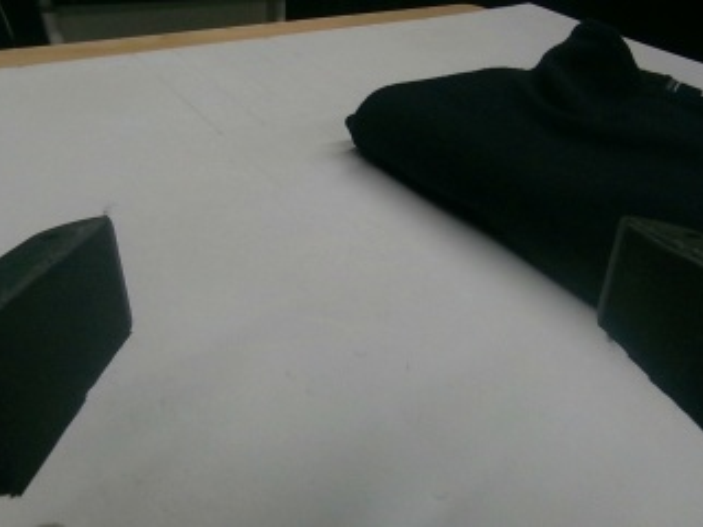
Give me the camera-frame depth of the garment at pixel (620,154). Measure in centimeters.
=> 27.9
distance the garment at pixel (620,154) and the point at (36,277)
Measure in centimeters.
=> 30.0
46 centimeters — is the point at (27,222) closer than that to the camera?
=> Yes
